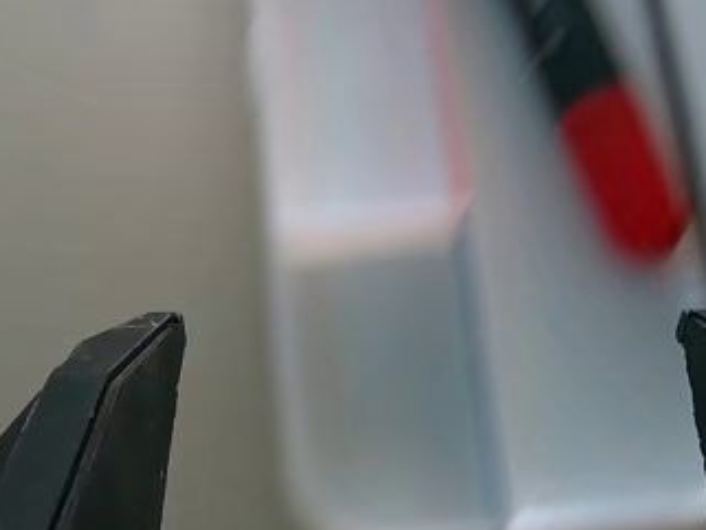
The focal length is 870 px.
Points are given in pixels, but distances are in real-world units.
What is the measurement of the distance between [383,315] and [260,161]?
0.041 m

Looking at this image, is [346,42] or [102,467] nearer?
[102,467]

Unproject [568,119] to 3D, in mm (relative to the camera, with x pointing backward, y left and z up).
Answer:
(-159, -40, 27)

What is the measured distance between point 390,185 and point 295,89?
28mm

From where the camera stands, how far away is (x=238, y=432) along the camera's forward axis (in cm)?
15.8

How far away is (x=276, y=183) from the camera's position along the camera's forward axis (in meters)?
0.166

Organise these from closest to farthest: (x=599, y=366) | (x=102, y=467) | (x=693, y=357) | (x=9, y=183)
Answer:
(x=102, y=467)
(x=693, y=357)
(x=599, y=366)
(x=9, y=183)

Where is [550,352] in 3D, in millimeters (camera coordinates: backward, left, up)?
(-149, -34, -15)

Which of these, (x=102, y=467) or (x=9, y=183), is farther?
(x=9, y=183)

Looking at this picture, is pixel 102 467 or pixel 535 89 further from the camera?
pixel 535 89

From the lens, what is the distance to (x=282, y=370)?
0.155 metres

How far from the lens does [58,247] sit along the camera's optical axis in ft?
0.573

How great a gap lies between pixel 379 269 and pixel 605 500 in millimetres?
55

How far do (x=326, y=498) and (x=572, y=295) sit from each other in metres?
0.056

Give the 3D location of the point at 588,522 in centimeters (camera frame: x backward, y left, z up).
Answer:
(-13.8, -3.8, -4.2)

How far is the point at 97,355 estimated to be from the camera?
99mm

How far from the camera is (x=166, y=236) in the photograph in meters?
0.173

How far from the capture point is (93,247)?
0.174m

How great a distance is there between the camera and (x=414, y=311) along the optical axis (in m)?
0.154

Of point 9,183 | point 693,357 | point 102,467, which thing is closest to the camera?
point 102,467

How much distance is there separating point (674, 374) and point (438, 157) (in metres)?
0.058

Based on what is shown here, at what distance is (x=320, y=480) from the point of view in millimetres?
148

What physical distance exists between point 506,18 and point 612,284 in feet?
0.194
